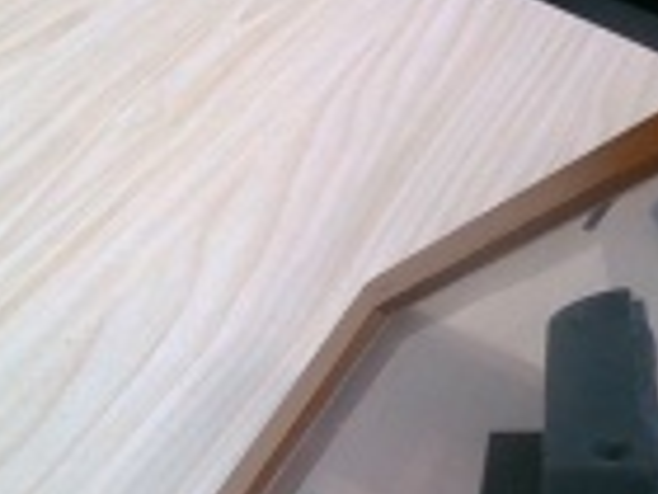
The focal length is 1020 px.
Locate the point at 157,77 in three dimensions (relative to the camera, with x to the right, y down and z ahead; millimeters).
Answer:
(-70, -72, 472)

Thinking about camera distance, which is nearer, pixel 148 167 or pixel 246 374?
pixel 246 374

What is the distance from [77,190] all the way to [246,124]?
7.5cm

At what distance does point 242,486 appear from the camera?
12.16 inches

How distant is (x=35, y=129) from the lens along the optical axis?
0.45m

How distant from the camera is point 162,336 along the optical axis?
15.01 inches

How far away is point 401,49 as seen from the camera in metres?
0.50

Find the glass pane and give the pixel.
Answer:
[514,369]

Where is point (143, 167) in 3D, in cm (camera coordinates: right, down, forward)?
(-7.0, -3.1, 43.6)

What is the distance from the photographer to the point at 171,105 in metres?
0.46

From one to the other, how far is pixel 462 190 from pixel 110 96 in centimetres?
15.1

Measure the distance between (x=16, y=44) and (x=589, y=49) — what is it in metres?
0.26

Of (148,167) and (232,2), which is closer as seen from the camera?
(148,167)

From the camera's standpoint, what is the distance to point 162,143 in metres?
0.45

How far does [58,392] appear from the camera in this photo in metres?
0.36

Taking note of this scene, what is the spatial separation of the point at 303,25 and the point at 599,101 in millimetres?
146

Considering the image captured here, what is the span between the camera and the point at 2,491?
0.34m

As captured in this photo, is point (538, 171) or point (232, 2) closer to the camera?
point (538, 171)
